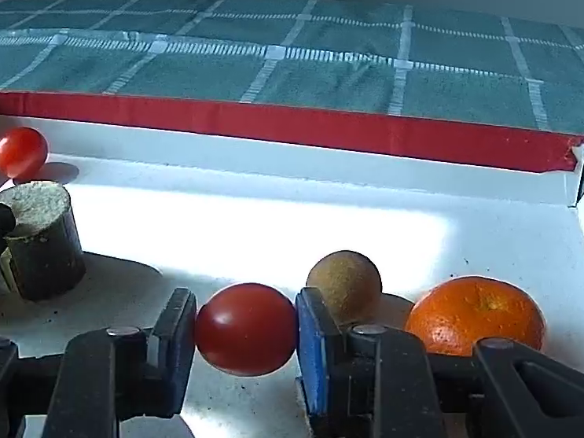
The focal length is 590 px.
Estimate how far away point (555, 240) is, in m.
0.22
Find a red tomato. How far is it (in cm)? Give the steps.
Pixel: (248, 325)
Endpoints: (246, 283), (246, 375)
Apparent span = 375 - 283 = 92 px
Physical span: about 2.0 cm
Depth = focal length * physical span / apparent span = 590 * 2.0 / 92 = 12.8 cm
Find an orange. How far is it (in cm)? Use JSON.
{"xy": [467, 311], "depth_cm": 15.7}
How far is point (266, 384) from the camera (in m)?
0.18
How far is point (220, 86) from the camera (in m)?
0.37
